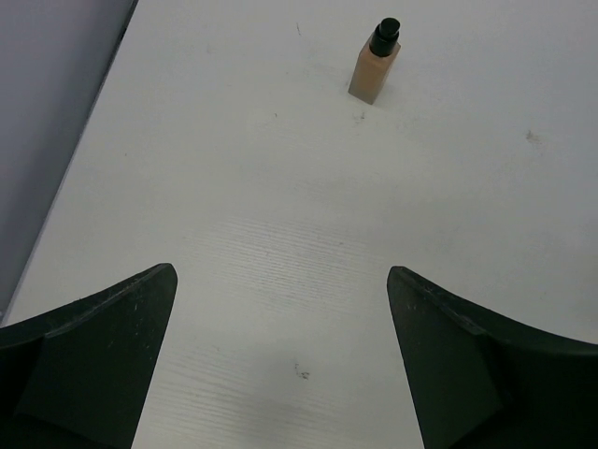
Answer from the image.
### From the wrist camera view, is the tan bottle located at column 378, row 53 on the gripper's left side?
no

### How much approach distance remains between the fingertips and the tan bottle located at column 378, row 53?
approximately 26.0 centimeters

